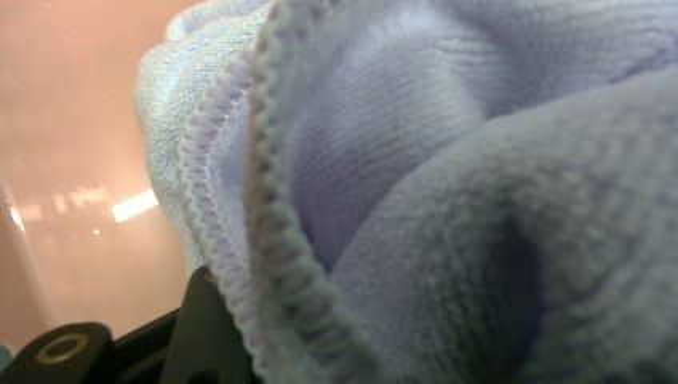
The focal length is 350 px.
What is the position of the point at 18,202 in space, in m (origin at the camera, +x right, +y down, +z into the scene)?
(-0.111, 0.003, 0.119)

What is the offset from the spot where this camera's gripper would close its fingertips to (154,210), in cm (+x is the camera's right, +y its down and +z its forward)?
(-7.8, -0.1, 1.5)

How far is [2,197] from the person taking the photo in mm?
117

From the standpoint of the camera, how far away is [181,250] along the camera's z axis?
0.130 meters

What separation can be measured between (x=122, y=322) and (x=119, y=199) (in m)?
0.045

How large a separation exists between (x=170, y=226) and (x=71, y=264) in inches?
1.38

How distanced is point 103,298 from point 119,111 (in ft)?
0.224

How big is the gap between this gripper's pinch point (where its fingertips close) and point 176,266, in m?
0.076

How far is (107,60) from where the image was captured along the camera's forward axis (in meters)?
0.125

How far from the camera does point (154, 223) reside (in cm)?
12.8

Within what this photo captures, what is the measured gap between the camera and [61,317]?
0.121 metres

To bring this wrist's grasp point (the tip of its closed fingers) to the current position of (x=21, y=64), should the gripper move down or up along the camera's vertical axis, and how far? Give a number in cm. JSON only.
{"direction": "up", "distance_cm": 5.2}

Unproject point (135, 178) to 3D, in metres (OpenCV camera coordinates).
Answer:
(-0.075, -0.005, 0.127)

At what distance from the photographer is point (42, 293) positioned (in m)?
0.119

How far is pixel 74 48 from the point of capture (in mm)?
123

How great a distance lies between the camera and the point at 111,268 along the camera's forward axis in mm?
125

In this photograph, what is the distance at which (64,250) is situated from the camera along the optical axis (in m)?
0.121

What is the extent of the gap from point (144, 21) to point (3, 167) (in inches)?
2.77

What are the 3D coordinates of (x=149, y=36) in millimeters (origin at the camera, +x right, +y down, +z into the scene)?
(-71, -58, 129)

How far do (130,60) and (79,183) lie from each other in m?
0.048
